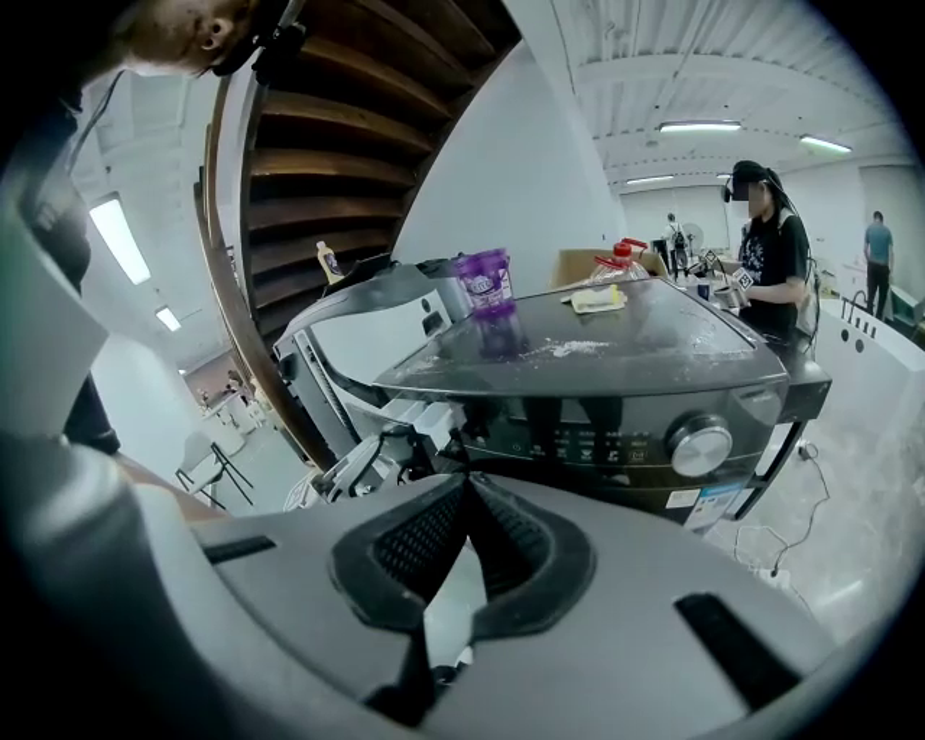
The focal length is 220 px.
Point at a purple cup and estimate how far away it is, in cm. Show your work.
Position in the image: (483, 276)
Endpoints: (465, 287), (509, 279)
Size in the image = sqrt((509 - 465)^2 + (287 - 279)^2) = 45 px
True size ≈ 12.7 cm
Distance = focal length * true size / size in the image = 220 * 12.7 / 45 = 62.1 cm
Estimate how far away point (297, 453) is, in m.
1.53
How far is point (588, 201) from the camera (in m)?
1.07
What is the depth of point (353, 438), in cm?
76.5
